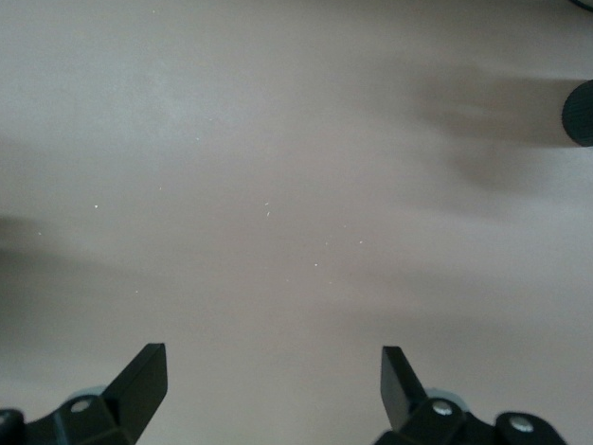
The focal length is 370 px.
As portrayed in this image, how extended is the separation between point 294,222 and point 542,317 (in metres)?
0.42

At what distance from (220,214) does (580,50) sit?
22.87 inches

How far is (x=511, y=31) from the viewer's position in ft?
1.71

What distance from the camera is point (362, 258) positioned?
0.57 meters

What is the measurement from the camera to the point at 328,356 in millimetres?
592

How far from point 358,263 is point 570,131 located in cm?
36.6

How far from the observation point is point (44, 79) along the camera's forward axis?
1.797 feet

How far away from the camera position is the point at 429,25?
52.2 centimetres

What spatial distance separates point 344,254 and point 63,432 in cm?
49.1

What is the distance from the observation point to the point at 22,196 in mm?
572

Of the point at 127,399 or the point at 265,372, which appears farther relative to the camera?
the point at 265,372

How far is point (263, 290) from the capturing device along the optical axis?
0.58 m

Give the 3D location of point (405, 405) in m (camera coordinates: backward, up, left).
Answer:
(-0.114, -0.058, -0.035)

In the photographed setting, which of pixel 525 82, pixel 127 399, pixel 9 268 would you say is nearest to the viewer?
pixel 127 399

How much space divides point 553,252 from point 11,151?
0.85 metres

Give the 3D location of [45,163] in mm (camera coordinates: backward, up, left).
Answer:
(-564, 91, 385)

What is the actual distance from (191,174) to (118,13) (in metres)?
0.25

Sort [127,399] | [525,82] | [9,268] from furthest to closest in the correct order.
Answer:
[9,268] → [525,82] → [127,399]

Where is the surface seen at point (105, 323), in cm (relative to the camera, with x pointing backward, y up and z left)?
(-59.5, -16.4, 31.0)

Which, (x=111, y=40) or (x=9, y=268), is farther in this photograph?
(x=9, y=268)

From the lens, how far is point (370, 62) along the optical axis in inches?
20.91

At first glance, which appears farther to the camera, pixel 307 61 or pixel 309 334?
pixel 309 334

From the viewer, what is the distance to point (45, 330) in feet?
1.97
